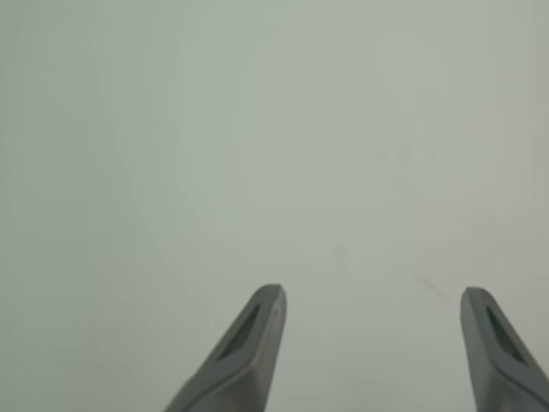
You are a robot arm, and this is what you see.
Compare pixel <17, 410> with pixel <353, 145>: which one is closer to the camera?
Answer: Pixel <353, 145>, by the look of it.
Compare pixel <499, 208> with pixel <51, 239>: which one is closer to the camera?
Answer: Pixel <499, 208>, by the look of it.
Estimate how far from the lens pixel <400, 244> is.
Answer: 509 mm, roughly.
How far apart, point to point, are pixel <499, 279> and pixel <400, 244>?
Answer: I'd say 126 mm.
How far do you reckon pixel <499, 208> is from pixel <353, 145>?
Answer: Around 182 mm, point to point.
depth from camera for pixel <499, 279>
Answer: Looks like 486 mm.
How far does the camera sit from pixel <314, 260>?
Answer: Around 535 mm.
